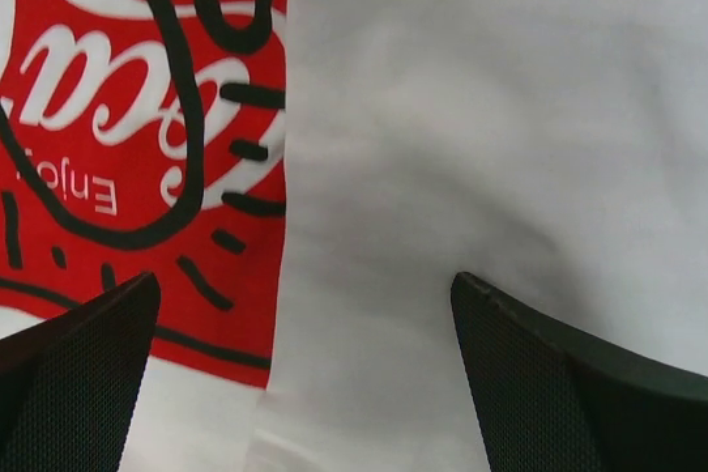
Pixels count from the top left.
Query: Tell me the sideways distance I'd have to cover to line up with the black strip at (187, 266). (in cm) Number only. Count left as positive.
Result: +4
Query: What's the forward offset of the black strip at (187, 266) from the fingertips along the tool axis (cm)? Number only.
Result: 2
